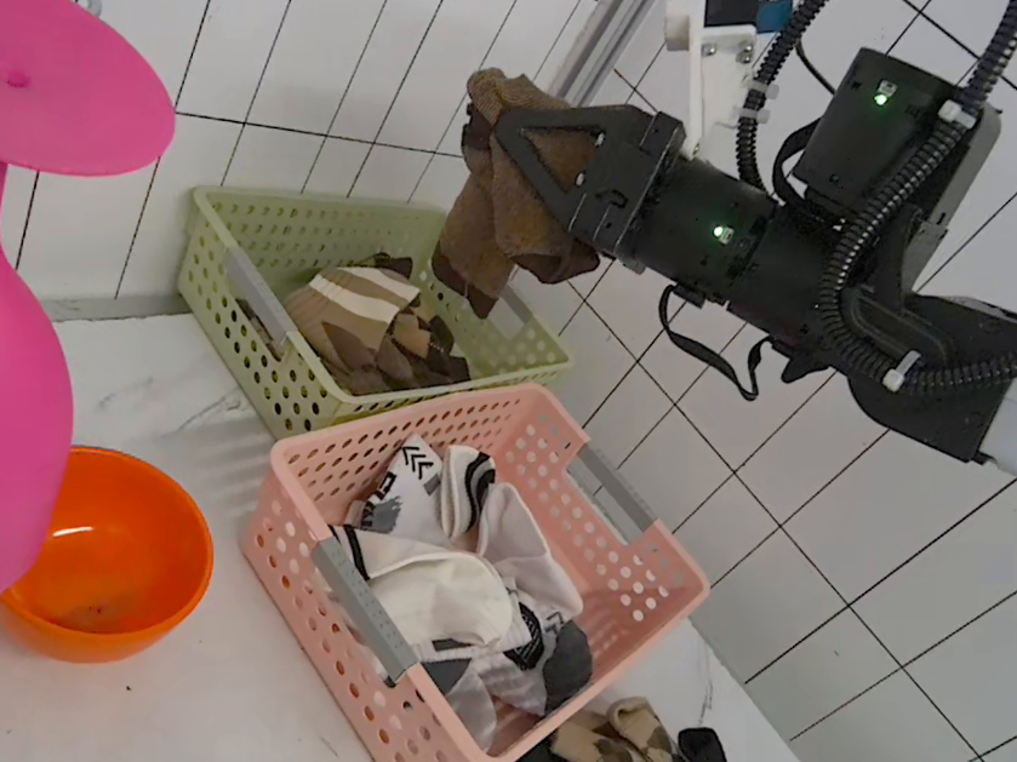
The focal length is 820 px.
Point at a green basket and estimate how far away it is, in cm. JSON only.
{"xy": [226, 278], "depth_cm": 59.4}
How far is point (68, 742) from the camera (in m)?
0.385
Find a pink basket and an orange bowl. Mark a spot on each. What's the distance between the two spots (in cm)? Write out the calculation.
Pink basket: at (638, 580), depth: about 63.4 cm
Orange bowl: at (120, 574), depth: about 43.9 cm
Offset in the image plane: about 32.9 cm
Depth offset = 63.4 - 43.9 = 19.5 cm
Distance = sqrt(offset in the image plane^2 + depth offset^2) = sqrt(32.9^2 + 19.5^2) = 38.2 cm
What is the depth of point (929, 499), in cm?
64.2
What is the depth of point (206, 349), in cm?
61.5
